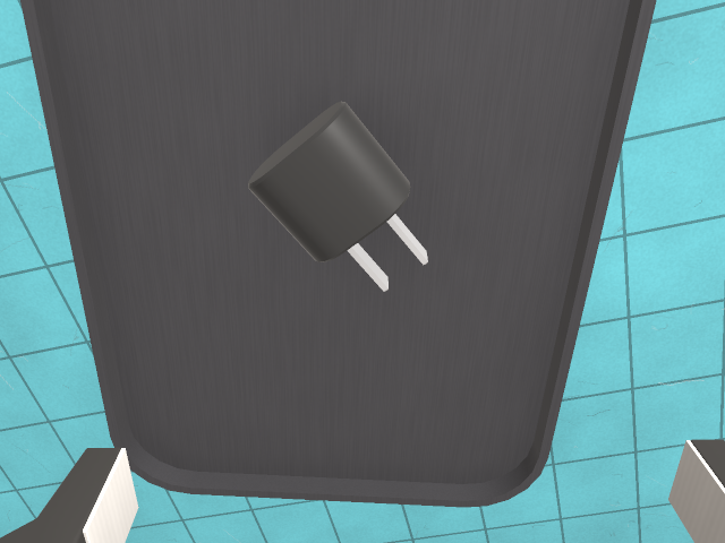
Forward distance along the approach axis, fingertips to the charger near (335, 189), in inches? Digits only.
1.7
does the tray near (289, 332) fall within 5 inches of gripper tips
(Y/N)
Y
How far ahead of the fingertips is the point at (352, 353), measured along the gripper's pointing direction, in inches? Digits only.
2.6
